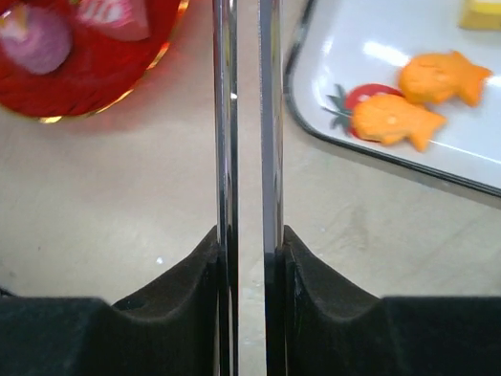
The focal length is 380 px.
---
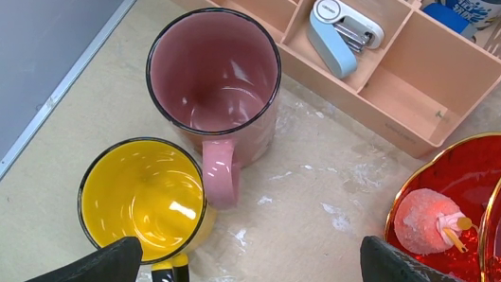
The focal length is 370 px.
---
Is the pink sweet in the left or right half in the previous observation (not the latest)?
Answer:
left
